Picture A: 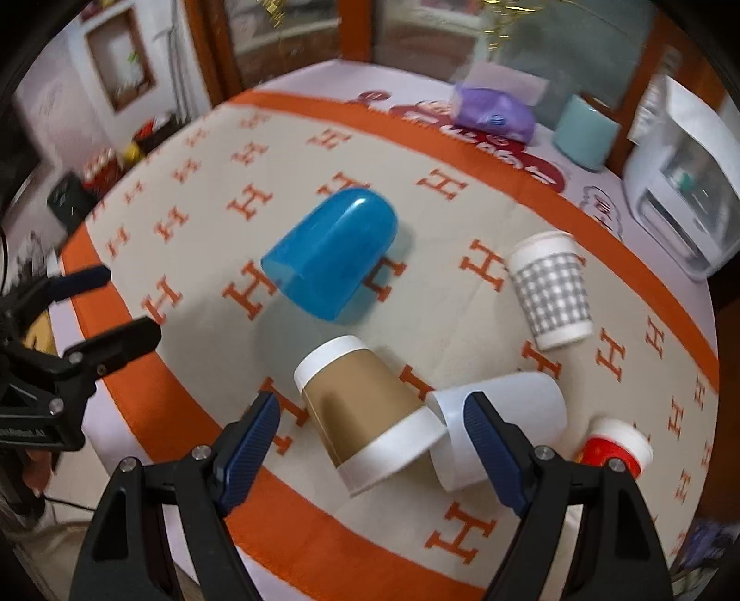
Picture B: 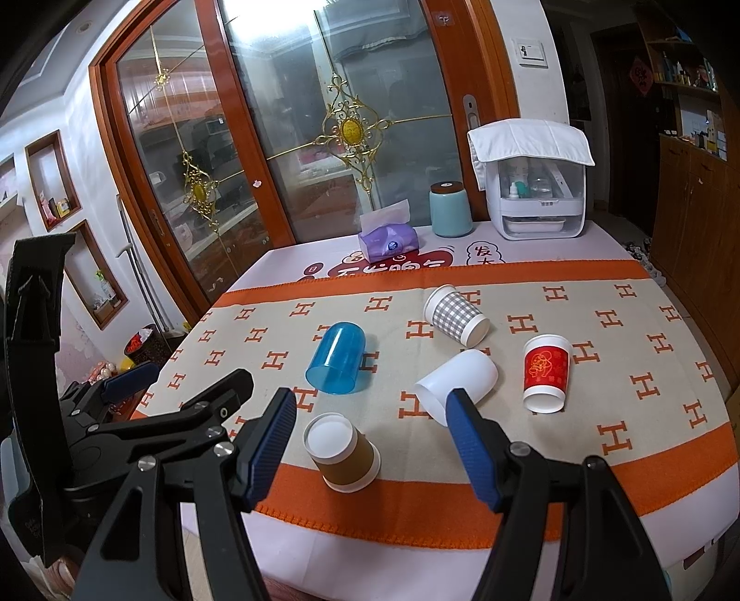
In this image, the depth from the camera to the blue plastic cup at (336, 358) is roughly 15.1 inches.
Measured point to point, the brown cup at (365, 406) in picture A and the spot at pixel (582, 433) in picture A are 8.3 inches apart.
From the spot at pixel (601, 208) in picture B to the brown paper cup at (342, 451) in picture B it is 134.1 inches.
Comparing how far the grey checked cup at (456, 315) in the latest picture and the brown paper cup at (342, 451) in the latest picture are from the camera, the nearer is the brown paper cup.
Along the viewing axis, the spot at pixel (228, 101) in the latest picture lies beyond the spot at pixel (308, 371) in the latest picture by 9.6 inches.
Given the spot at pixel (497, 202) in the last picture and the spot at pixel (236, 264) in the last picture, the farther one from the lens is the spot at pixel (236, 264) in the last picture.
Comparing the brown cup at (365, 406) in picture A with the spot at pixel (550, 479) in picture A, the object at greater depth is the brown cup at (365, 406) in picture A.
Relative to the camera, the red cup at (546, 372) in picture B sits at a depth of 10.9 inches.
